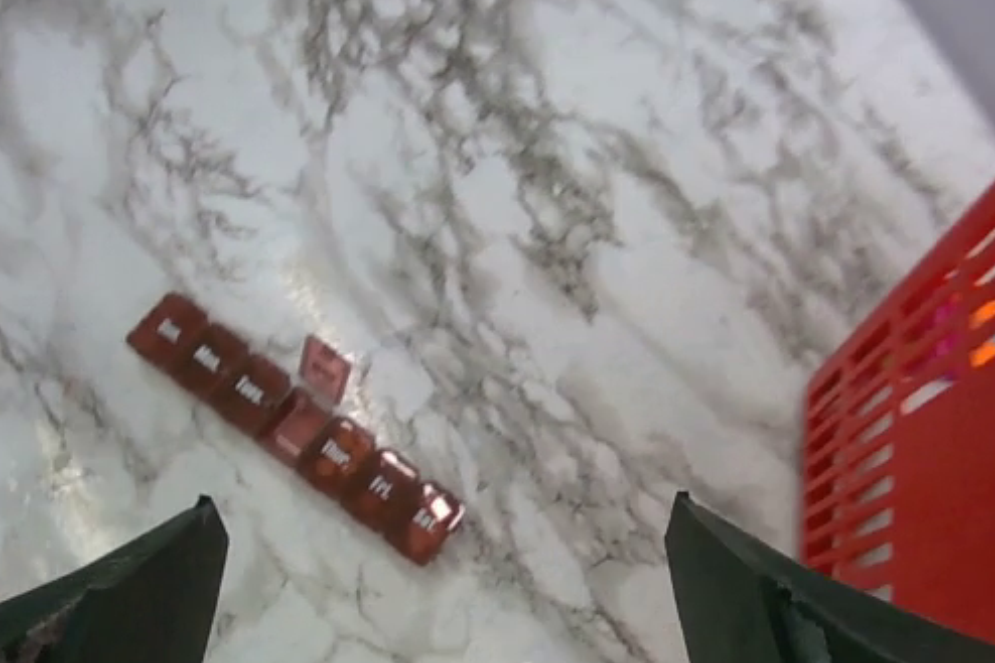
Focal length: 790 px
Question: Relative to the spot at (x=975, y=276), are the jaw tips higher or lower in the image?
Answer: lower

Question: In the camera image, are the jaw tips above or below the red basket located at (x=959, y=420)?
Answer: below

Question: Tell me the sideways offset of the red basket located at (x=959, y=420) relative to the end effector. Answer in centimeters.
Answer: right: 18.8 cm

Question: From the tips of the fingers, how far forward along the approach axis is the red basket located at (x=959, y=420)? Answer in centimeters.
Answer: about 10.7 cm

